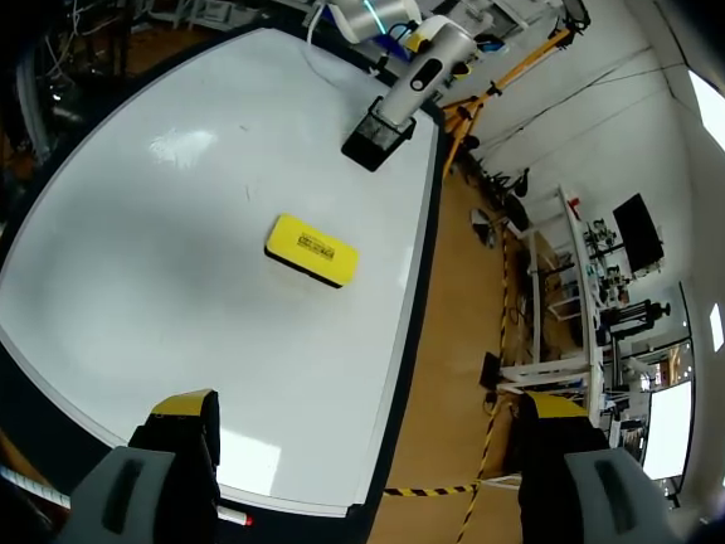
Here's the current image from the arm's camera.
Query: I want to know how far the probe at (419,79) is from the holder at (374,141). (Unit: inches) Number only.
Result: 5.2
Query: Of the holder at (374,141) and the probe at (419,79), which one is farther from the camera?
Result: holder
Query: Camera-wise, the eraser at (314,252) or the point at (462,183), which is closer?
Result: eraser at (314,252)
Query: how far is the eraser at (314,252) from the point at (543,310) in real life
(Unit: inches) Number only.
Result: 101.3
